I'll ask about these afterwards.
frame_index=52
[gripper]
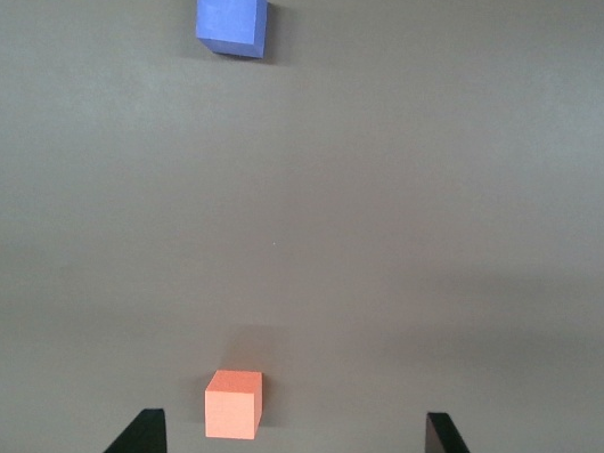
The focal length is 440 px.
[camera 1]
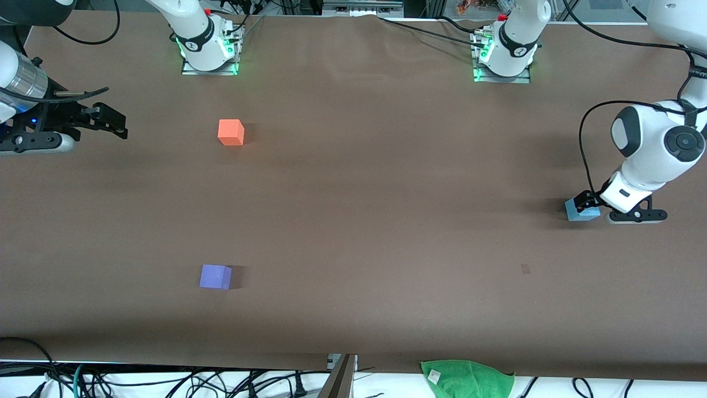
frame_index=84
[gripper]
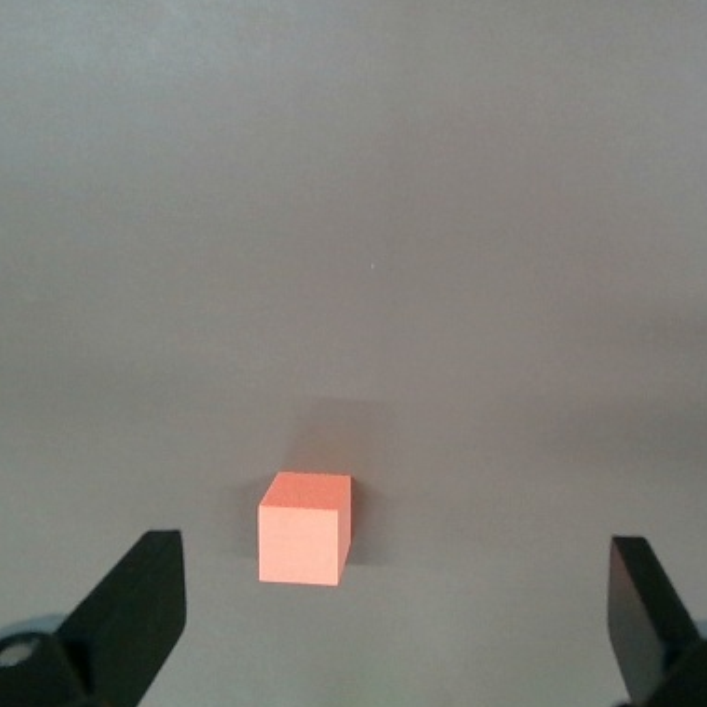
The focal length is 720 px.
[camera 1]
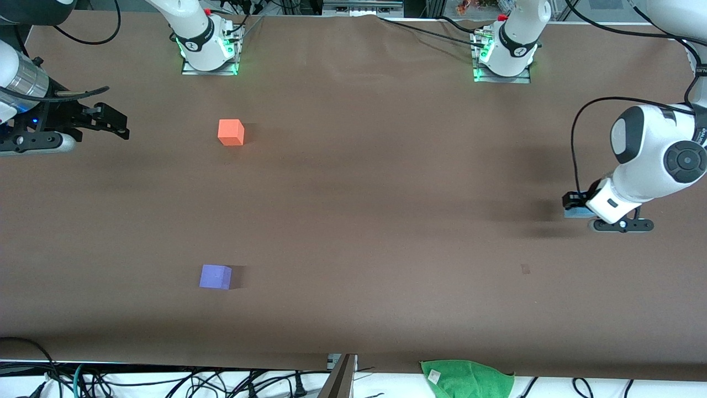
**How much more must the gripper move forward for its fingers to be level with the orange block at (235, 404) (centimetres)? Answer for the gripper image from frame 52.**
35.2 cm

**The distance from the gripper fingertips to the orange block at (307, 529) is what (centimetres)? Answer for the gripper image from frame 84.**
39.9 cm

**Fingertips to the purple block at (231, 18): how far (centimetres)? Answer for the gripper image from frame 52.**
41.6 cm

